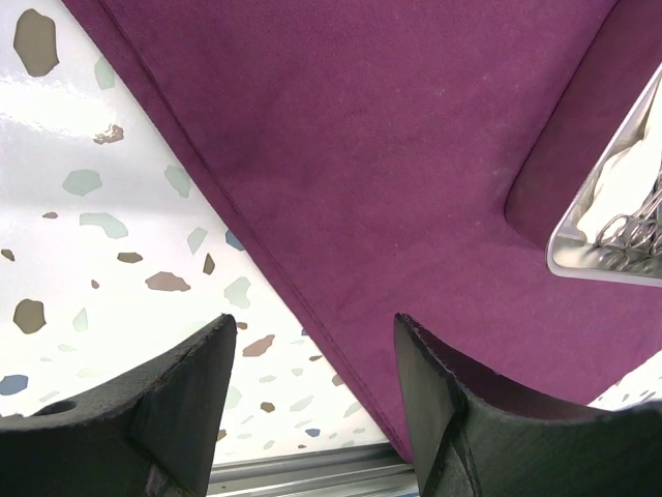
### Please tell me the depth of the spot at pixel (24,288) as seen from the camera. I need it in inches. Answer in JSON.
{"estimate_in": 7.0}

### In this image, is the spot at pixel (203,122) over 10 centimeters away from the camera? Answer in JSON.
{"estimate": true}

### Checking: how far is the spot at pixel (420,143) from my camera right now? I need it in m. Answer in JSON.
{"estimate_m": 0.208}

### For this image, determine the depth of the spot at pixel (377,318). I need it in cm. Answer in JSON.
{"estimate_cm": 26.9}

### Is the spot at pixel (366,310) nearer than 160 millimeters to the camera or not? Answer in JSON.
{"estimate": false}

